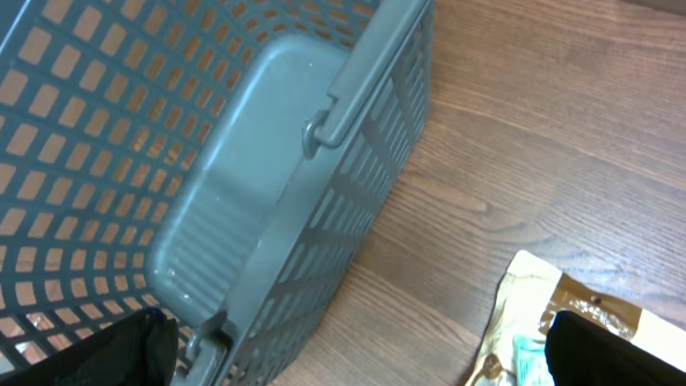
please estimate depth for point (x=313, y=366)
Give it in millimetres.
412
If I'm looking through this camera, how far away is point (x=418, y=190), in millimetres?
411
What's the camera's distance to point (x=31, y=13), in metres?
0.282
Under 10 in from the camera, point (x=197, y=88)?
no
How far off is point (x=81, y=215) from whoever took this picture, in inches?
14.6
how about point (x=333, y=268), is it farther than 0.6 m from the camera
no
